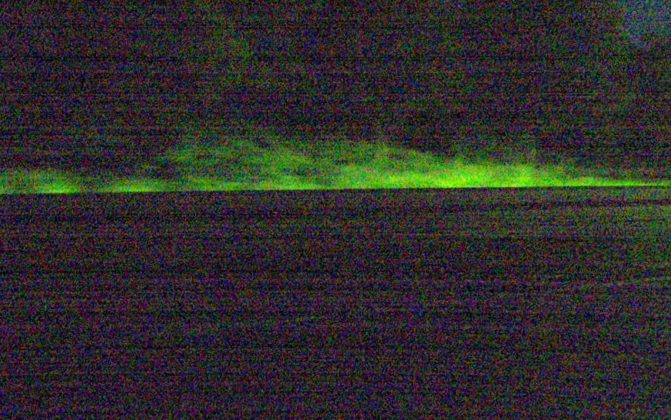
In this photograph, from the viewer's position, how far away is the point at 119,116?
3909 cm

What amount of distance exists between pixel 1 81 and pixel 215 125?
1284 centimetres

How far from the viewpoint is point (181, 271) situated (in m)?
6.93

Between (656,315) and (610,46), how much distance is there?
39.0m

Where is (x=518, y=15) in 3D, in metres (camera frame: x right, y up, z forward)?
(11.54, 12.00, 49.04)

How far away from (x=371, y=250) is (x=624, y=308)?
100 inches

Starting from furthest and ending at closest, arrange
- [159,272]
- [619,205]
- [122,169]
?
[122,169]
[619,205]
[159,272]

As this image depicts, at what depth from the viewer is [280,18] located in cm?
4388

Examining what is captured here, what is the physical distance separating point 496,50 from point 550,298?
124 ft

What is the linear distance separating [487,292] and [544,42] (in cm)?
3829

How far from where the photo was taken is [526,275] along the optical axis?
8.74 metres

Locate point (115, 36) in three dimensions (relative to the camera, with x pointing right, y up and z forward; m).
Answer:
(-10.65, 8.02, 35.20)

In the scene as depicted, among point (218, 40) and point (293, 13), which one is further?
point (293, 13)

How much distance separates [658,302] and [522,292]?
1230mm

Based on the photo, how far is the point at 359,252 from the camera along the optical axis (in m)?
9.17

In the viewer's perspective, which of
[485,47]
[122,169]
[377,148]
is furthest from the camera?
[377,148]

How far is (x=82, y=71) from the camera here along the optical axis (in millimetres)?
41337

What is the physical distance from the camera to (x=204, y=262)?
715 centimetres

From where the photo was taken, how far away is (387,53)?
37.2 meters

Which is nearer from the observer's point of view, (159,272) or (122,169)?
(159,272)

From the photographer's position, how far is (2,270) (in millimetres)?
6287

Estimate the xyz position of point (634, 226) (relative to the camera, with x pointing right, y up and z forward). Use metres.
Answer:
(3.91, -0.18, 10.57)

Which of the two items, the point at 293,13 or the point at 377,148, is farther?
the point at 377,148
